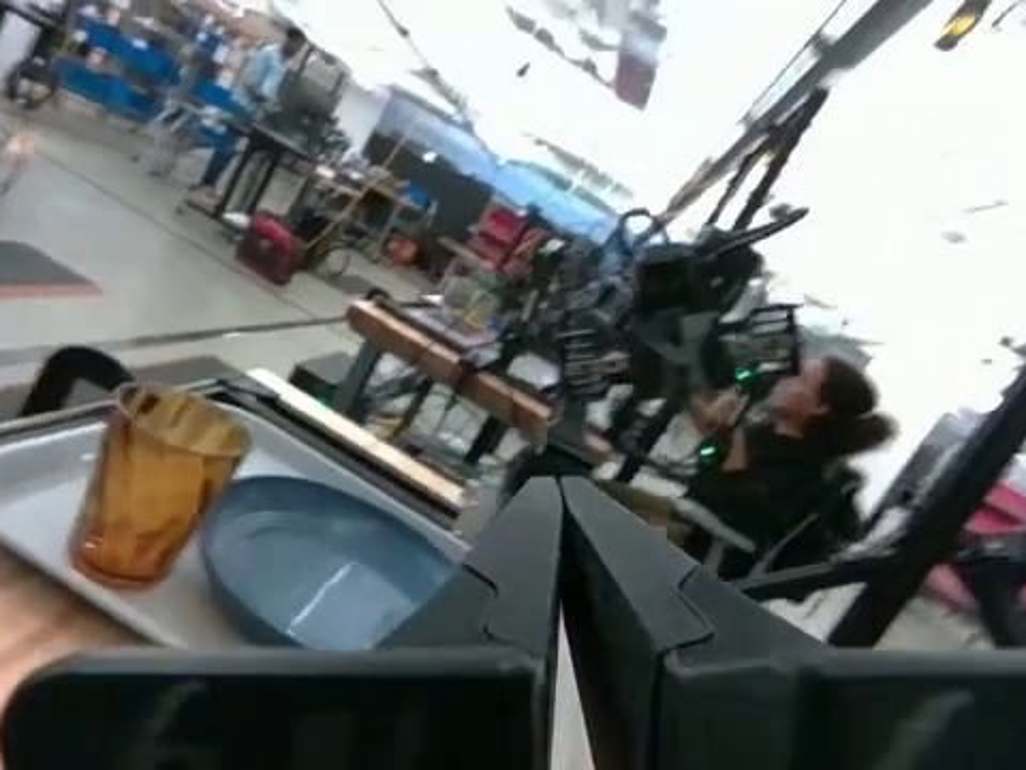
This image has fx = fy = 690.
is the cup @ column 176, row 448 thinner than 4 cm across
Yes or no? no
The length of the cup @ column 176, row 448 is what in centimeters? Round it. Maybe 13 cm.
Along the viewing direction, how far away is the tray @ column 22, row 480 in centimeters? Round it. The camera is 48 cm from the tray @ column 22, row 480.
